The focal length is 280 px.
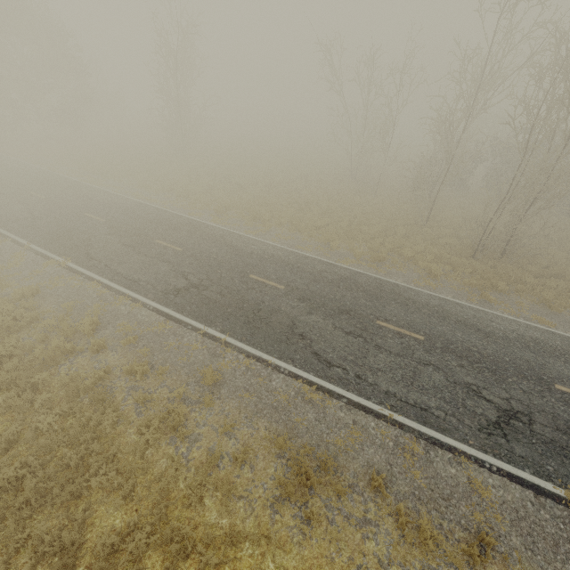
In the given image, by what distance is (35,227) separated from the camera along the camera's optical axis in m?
15.2

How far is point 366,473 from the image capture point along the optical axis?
22.9 feet

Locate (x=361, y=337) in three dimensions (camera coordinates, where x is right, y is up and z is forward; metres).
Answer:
(2.79, -1.91, 10.43)

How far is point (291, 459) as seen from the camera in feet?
22.5

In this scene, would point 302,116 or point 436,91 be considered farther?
point 436,91

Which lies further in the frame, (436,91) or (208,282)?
(436,91)

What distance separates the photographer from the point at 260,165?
30.5 meters

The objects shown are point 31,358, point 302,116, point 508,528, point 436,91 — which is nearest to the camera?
point 508,528

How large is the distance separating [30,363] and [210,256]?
7771 mm

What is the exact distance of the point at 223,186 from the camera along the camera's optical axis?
2394 cm

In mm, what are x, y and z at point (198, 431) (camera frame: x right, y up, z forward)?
(-2277, -3841, 7473)

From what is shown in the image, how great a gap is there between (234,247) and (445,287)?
1096 cm

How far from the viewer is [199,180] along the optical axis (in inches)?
952

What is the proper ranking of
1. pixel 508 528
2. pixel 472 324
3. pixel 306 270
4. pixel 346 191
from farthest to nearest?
pixel 346 191
pixel 306 270
pixel 472 324
pixel 508 528

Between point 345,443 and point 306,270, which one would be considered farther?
point 306,270

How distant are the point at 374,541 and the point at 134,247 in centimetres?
1455

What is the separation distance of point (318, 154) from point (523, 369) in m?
34.4

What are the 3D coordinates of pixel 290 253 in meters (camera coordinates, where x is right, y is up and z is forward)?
(0.31, 1.70, 15.31)

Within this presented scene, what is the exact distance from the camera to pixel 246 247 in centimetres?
1538

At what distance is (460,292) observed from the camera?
13.9m

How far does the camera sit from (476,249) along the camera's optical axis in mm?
17094
